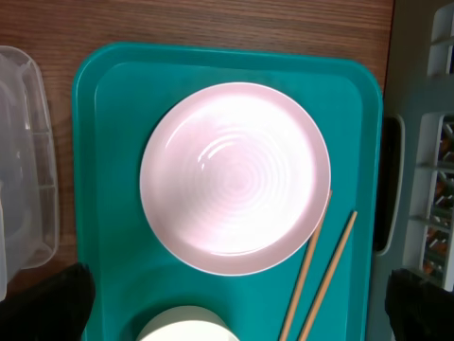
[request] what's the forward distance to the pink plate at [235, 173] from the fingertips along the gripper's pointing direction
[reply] about 0.205 m
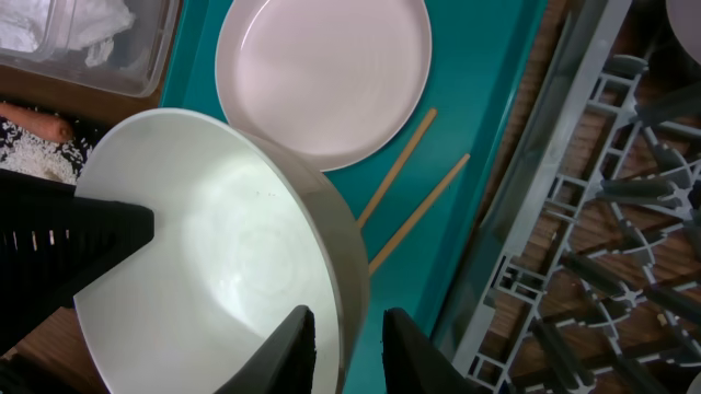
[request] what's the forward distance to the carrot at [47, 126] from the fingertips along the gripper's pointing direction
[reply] about 0.297 m
